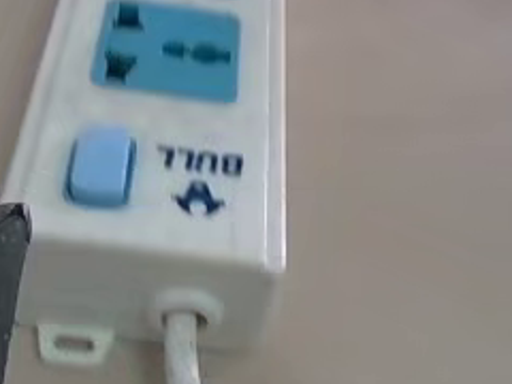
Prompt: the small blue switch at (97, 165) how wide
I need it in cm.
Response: 1.2 centimeters or so.

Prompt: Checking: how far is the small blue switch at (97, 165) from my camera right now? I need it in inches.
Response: The camera is 6.4 inches from the small blue switch at (97, 165).

